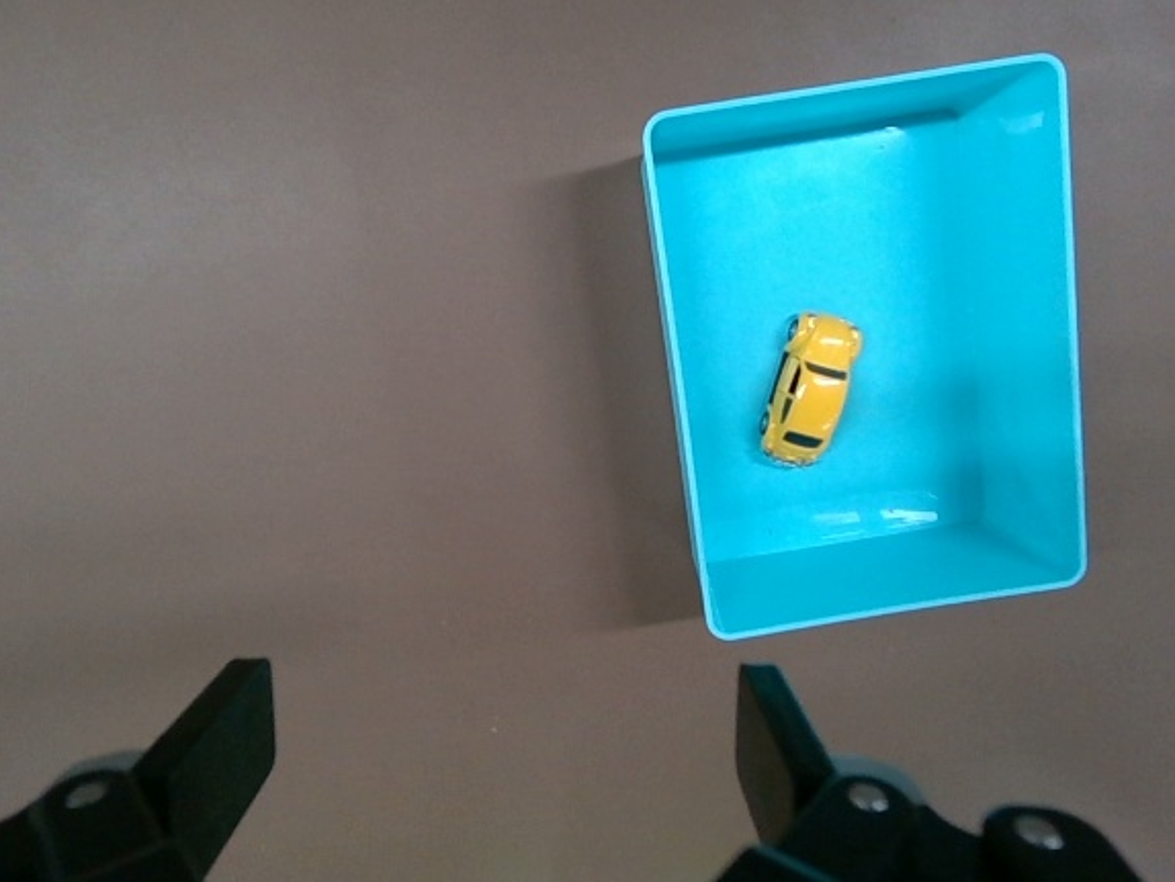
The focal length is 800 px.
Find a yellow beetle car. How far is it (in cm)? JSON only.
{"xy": [813, 375], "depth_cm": 53.5}
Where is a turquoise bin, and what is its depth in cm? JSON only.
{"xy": [899, 205], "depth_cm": 55.2}
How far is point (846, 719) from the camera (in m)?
0.614
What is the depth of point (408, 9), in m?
0.522
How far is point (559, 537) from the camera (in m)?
0.586
